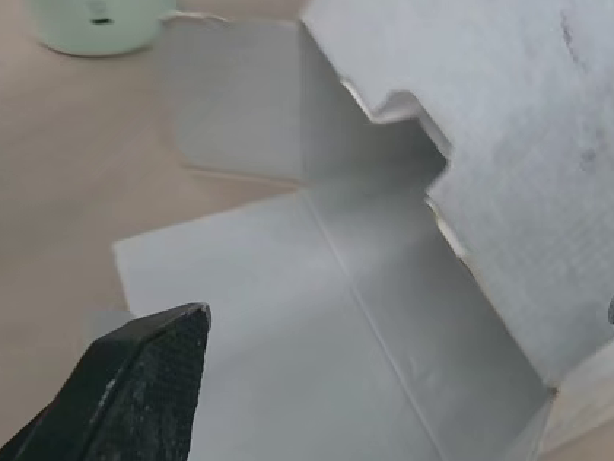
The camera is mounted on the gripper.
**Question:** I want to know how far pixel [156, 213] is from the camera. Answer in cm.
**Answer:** Approximately 24.8 cm.

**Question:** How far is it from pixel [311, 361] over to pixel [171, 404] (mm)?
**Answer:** Approximately 123 mm.

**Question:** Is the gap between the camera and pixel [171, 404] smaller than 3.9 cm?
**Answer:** No.

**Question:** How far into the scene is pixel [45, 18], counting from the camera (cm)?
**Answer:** Approximately 30.1 cm.

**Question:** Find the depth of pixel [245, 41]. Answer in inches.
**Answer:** Approximately 8.2 in.

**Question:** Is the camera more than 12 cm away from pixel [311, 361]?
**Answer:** Yes.

